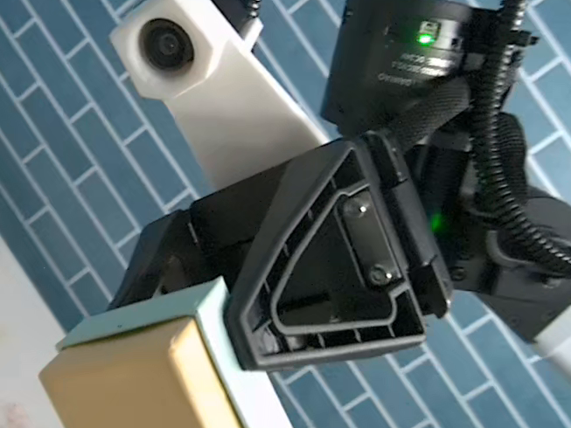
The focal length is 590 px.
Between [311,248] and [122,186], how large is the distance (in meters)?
0.557

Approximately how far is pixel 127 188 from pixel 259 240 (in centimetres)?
57.2

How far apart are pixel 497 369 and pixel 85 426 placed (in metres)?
0.666

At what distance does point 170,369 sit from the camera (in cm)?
12.7

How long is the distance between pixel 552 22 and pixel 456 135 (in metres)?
0.500

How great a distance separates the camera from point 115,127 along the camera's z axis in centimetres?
69.5

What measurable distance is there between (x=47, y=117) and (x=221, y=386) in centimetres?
63.9

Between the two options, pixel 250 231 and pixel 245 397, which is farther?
pixel 250 231

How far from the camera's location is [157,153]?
0.702 metres

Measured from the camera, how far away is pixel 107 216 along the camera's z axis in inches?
27.84

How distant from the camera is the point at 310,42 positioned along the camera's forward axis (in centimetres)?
69.4

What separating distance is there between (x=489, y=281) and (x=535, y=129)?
459 mm

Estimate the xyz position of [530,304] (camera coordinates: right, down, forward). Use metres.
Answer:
(0.113, 0.040, 0.315)

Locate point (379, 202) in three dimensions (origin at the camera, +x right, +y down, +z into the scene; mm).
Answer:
(27, -3, 192)

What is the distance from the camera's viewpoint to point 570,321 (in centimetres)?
32.9

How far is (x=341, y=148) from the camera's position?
0.616 feet

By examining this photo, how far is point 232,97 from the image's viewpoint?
200 mm

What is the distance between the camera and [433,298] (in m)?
0.199

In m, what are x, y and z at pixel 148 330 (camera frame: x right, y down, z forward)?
(-0.034, 0.026, 0.137)
